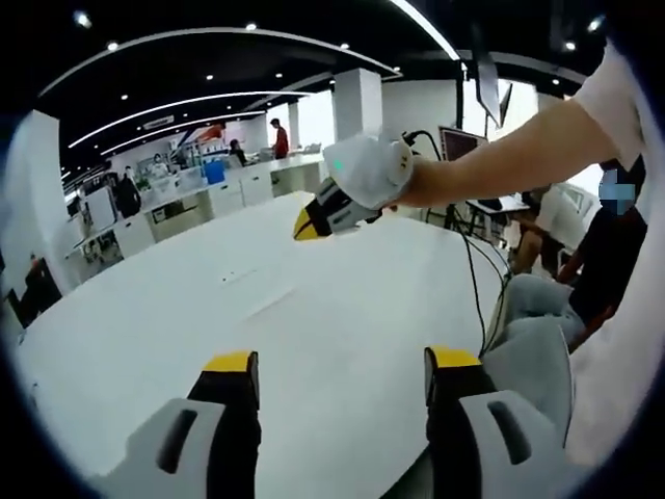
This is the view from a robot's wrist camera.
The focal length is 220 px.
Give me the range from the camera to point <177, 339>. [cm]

Around 36.0 centimeters.

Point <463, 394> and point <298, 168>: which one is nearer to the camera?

Point <463, 394>.

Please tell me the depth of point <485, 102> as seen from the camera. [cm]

Around 48.2 centimeters.

